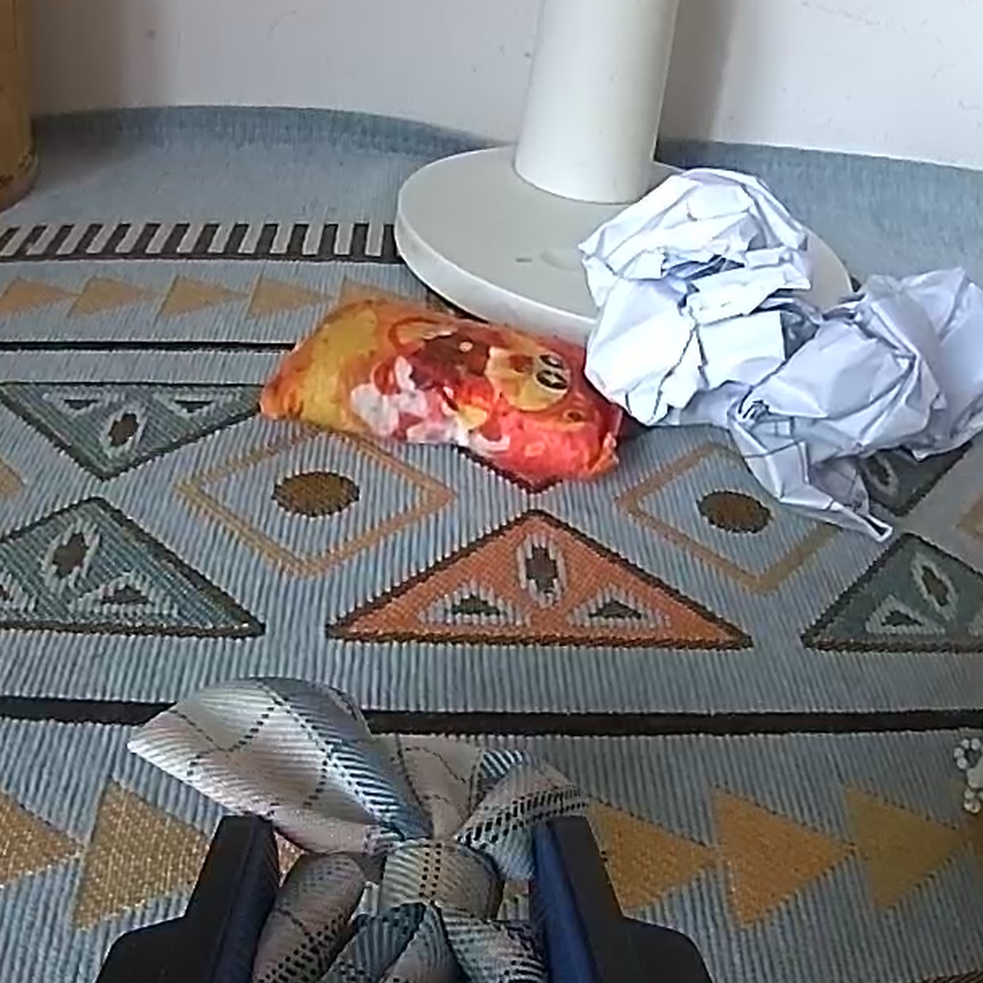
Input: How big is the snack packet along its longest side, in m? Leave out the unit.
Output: 0.079
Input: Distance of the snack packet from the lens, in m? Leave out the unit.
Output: 0.226
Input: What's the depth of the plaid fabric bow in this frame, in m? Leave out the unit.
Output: 0.106
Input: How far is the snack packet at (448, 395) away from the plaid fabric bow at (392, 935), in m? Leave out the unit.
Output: 0.147
